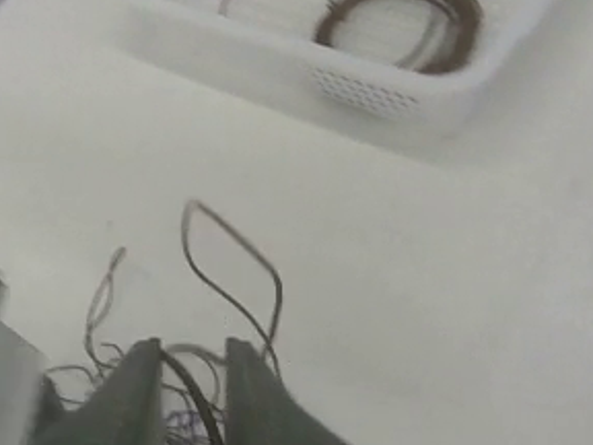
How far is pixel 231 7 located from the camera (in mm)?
724

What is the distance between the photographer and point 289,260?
57.8 centimetres

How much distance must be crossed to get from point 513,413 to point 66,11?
566mm

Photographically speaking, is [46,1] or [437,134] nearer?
[437,134]

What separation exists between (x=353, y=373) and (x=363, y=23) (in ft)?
0.98

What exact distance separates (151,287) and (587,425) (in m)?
0.30

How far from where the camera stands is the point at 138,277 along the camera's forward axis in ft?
1.96

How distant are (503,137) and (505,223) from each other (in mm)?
72

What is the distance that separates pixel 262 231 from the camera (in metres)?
0.59

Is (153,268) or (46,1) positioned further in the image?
(46,1)

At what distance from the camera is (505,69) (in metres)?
0.63

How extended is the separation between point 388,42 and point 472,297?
23.0 centimetres

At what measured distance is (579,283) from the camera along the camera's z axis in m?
0.52

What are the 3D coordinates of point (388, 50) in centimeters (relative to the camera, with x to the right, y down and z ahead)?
(6.9, -13.4, 65.2)

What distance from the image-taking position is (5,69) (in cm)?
76.4

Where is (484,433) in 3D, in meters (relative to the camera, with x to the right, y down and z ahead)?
(0.110, 0.125, 0.485)

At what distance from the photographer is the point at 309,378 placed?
1.726ft

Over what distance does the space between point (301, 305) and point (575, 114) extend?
234mm

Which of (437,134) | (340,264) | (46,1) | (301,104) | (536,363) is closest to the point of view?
(536,363)

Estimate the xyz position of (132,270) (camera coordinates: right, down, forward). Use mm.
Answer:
(-125, 37, 602)

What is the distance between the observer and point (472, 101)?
577mm

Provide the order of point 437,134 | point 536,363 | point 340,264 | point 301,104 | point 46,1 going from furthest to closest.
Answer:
1. point 46,1
2. point 301,104
3. point 437,134
4. point 340,264
5. point 536,363
